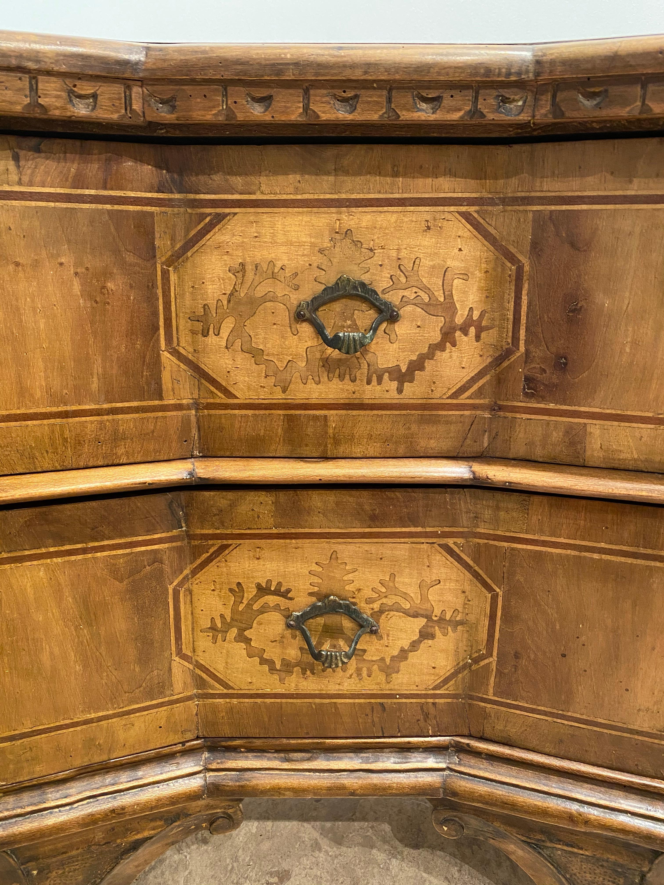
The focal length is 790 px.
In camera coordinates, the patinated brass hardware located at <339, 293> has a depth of seventy-two centimetres.
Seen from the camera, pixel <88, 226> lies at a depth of seventy centimetres.
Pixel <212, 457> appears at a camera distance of seventy-eight centimetres.
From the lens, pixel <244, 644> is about eighty-one centimetres away.
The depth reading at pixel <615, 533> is seventy-four centimetres.
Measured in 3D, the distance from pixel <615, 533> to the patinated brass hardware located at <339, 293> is thirty-four centimetres.
